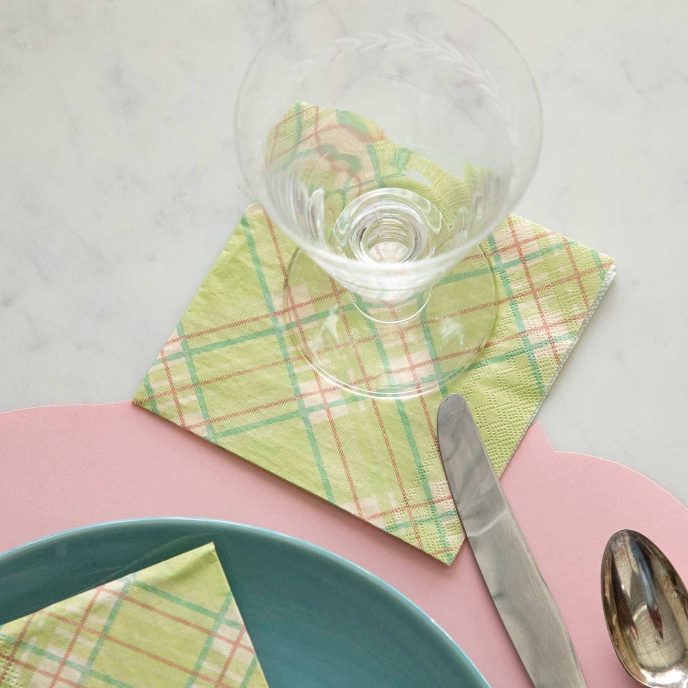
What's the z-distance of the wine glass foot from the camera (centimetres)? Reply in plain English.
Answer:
Maybe 40.1cm.
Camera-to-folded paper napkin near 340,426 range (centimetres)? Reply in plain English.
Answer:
Roughly 39.6cm.
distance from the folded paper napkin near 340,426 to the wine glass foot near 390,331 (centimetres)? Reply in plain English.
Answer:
Roughly 3.8cm.
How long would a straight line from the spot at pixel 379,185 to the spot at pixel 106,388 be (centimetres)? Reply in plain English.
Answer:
Roughly 12.3cm in a straight line.
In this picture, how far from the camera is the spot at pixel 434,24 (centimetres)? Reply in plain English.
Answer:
The spot at pixel 434,24 sits about 36.6cm away.
